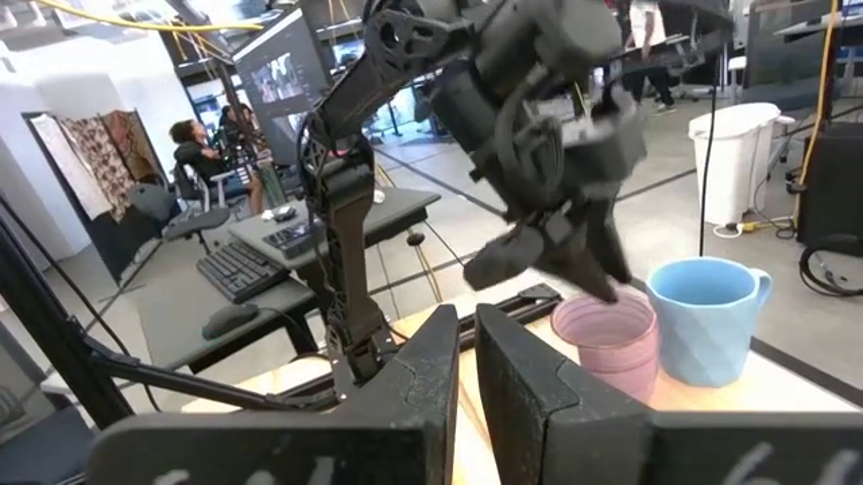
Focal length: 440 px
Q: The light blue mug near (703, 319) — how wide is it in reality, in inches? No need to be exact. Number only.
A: 3
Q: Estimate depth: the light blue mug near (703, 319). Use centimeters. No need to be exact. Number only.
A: 37
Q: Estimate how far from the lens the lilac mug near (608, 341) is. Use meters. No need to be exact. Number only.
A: 0.38
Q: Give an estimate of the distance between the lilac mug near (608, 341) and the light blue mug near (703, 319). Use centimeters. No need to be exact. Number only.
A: 8
